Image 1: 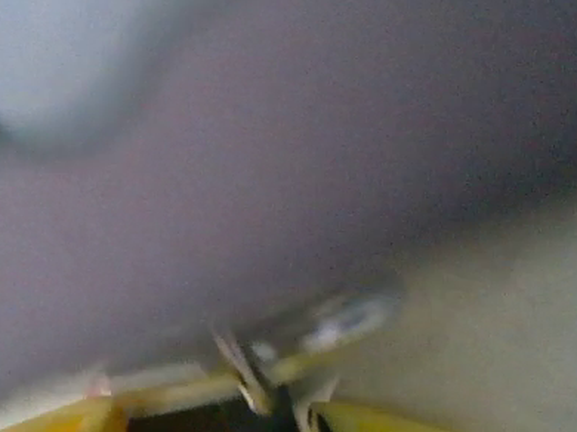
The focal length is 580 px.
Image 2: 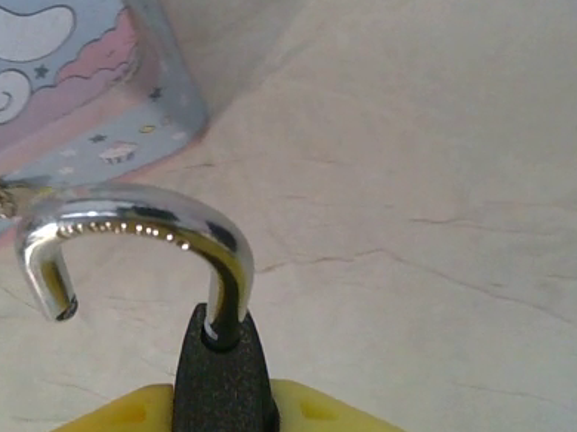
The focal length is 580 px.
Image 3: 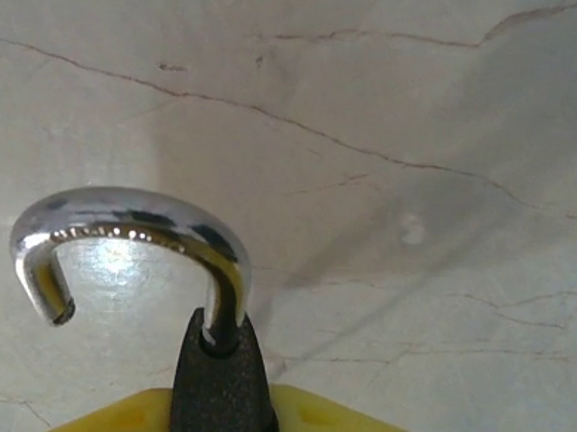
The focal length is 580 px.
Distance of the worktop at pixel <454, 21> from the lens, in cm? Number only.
9.1

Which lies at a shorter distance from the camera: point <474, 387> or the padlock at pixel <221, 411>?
padlock at pixel <221, 411>

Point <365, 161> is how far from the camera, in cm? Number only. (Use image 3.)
10.1

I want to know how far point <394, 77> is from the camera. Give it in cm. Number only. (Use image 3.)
9.4

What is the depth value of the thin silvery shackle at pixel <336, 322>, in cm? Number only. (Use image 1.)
9.2

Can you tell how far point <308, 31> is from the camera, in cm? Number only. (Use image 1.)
9.2

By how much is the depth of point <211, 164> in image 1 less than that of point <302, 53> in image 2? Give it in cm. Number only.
15.8

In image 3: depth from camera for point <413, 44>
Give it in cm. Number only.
9.2

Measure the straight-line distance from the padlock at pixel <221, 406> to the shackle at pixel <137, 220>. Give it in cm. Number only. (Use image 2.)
3.0

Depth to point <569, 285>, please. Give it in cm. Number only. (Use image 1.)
8.2

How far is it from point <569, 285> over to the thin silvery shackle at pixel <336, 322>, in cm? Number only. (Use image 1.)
3.2

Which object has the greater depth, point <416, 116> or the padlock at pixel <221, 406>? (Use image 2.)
point <416, 116>

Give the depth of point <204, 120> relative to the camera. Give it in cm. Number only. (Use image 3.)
9.6

